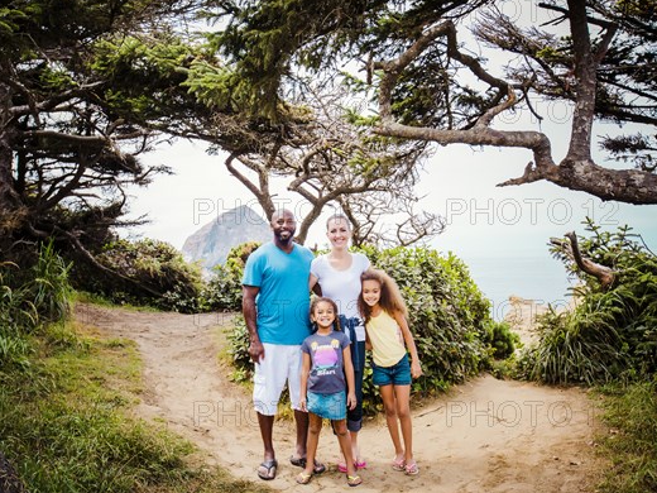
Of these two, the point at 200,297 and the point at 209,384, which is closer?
the point at 209,384

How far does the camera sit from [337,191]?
43.1 feet

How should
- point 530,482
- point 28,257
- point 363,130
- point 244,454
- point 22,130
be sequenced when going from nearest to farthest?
point 530,482
point 244,454
point 28,257
point 363,130
point 22,130

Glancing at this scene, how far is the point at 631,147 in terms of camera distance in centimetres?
863

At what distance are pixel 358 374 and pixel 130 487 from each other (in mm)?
2165

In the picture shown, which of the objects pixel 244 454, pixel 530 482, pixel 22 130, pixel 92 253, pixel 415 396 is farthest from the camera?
pixel 92 253

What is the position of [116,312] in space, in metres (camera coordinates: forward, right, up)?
(12.22, -4.90, -1.54)

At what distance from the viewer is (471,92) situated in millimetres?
7978

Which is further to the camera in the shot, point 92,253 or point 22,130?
point 92,253

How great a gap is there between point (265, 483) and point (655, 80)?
7.45 m

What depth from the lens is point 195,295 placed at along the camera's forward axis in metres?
14.7

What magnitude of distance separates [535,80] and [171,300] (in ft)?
34.7

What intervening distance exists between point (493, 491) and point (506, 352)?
223 inches

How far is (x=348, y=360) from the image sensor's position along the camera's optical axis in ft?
15.8

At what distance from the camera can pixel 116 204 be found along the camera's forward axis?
15.8 meters

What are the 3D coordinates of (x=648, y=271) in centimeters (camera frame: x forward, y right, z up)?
(805, 478, -37)

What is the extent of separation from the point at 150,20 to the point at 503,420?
764 cm

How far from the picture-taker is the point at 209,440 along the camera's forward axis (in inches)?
236

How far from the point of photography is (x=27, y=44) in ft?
18.0

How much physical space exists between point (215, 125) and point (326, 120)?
8.46 feet

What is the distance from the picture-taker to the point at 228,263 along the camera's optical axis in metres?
14.9

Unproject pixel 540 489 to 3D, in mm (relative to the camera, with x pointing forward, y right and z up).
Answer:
(4733, 1863, -2144)

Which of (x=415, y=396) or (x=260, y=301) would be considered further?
(x=415, y=396)
